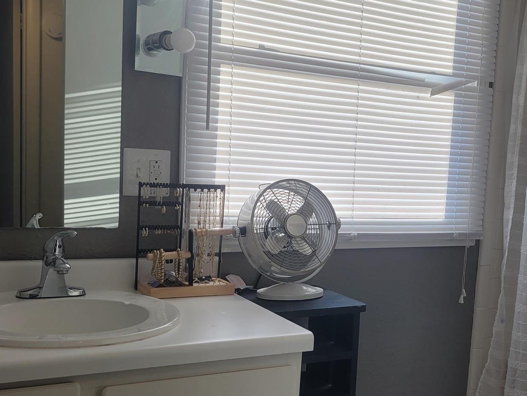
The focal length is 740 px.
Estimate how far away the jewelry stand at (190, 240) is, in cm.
196.7
